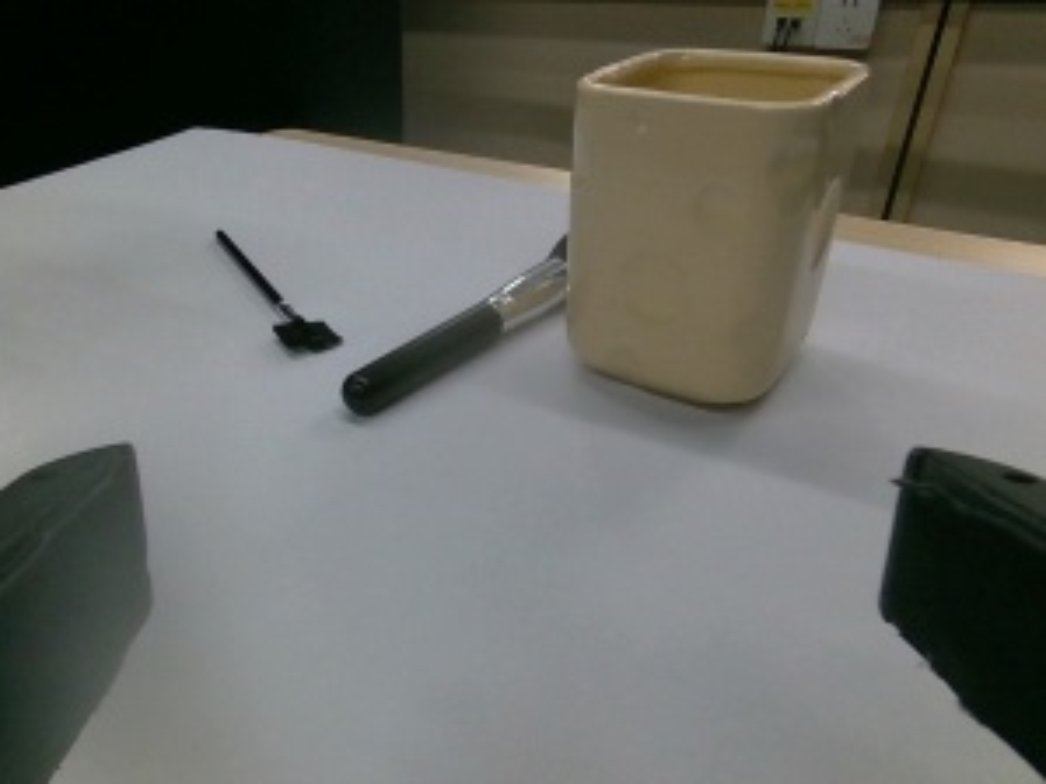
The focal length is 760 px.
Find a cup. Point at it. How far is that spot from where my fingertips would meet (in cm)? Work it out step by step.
Where the fingertips would meet: at (503, 463), depth ≈ 11.2 cm
Cup: at (711, 215), depth ≈ 23.8 cm
Forward = object depth - fingertip depth = 23.8 - 11.2 = 12.6 cm
Right of the fingertips ≈ 7.6 cm
Down from the fingertips ≈ -7.0 cm
Distance = sqrt(forward^2 + right^2 + down^2) = sqrt(12.6^2 + 7.6^2 + (-7.0)^2) = 16.3 cm
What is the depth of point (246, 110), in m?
1.127
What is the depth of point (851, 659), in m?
0.189
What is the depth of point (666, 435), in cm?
27.0
